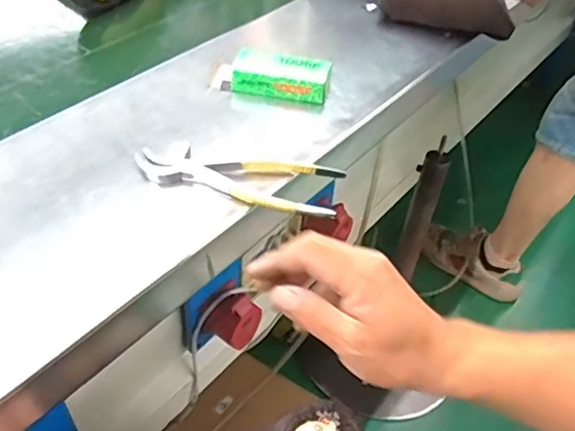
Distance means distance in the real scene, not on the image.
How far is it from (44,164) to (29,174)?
19mm

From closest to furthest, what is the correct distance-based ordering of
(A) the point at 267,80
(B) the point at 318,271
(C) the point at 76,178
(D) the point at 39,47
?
1. (B) the point at 318,271
2. (C) the point at 76,178
3. (A) the point at 267,80
4. (D) the point at 39,47

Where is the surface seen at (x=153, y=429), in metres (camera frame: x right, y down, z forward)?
(-0.206, 0.330, 0.875)

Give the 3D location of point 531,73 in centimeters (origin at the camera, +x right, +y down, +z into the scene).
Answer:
(80.8, -47.2, 195.0)

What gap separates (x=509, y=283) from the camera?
131.6cm

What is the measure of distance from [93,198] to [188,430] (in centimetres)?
63.9

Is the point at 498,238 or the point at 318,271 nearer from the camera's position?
the point at 318,271

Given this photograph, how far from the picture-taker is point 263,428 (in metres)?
1.059

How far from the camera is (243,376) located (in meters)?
1.049

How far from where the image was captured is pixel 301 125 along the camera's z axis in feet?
2.011

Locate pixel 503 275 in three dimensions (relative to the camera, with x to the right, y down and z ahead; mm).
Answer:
(482, 134, 1311)

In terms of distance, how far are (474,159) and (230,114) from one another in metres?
1.003

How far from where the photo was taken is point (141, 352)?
84.0 centimetres

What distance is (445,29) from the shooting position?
0.767 meters

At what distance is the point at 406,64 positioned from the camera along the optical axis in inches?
27.64

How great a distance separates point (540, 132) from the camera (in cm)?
108.8

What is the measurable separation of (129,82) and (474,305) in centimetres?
100.5

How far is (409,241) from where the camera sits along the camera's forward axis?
108.6 cm

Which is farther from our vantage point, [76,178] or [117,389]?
[117,389]

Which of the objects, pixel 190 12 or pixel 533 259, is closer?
pixel 190 12

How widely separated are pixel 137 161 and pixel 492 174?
1196mm

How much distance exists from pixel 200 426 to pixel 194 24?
2.361ft

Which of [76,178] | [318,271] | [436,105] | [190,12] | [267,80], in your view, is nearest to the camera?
[318,271]
